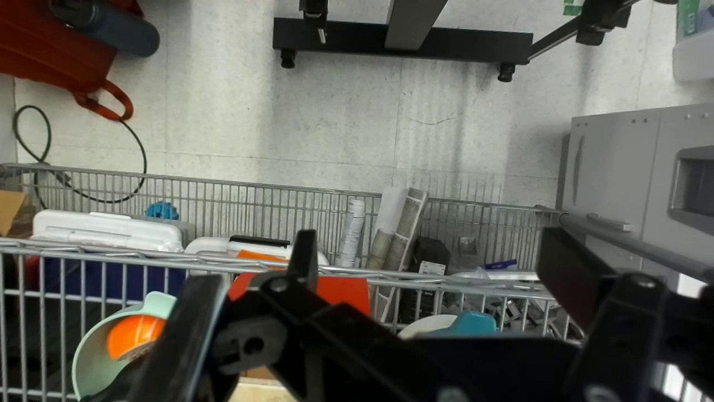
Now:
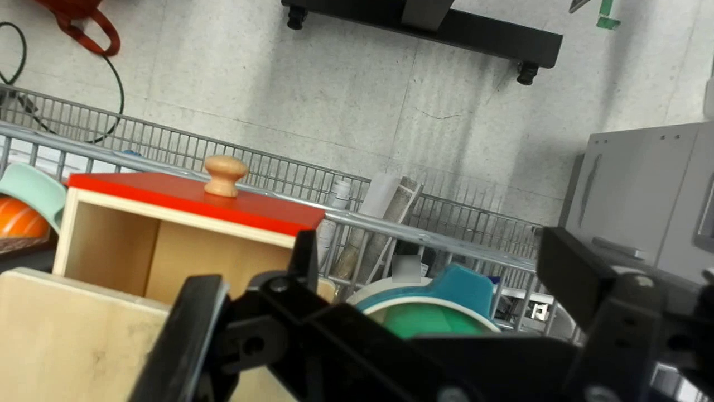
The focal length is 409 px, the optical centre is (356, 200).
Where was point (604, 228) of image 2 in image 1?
[595, 205]
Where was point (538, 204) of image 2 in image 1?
[535, 186]
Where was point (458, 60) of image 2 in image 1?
[442, 68]
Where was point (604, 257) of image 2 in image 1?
[599, 237]
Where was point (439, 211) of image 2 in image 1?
[446, 212]
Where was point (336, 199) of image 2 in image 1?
[353, 218]
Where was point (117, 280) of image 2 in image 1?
hidden
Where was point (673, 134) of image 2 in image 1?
[642, 118]
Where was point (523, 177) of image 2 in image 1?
[517, 164]
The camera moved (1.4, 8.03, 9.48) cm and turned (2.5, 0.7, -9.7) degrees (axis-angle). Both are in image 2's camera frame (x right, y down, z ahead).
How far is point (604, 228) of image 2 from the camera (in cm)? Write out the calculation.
Match in image 1: (595, 205)
Lens distortion: small
Without the rotation = (595, 205) rotated by (-2.5, -0.7, 9.7) degrees = (583, 262)
Shift in y = 262 − 228 = 34 px
Pixels from centre = 262 − 200 = 62 px
Depth = (focal length × move down − pixels from centre × move ahead) ÷ shift = (409 × 8.03 − 62 × 9.48) ÷ 34 = (3284.27 − 587.76) ÷ 34 = 2696.51 ÷ 34 = 79.3 cm
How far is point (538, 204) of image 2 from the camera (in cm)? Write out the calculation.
Match in image 1: (535, 186)
Lens distortion: small
Without the rotation = (535, 186) rotated by (-2.5, -0.7, 9.7) degrees = (528, 234)
Shift in y = 234 − 204 = 30 px
Pixels from centre = 234 − 200 = 34 px
Depth = (focal length × move down − pixels from centre × move ahead) ÷ shift = (409 × 8.03 − 34 × 9.48) ÷ 30 = (3284.27 − 322.32) ÷ 30 = 2961.95 ÷ 30 = 98.7 cm
